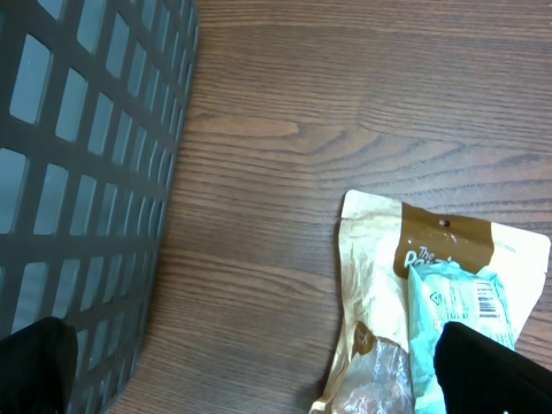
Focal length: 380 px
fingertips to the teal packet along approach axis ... 12.5 centimetres
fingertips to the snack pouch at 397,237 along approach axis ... 16.4 centimetres
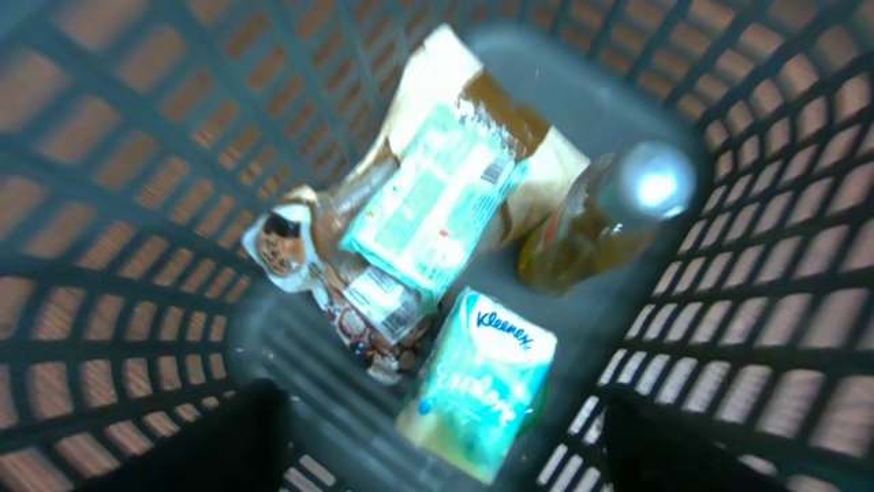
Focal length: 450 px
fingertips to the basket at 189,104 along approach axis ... 12.3 centimetres
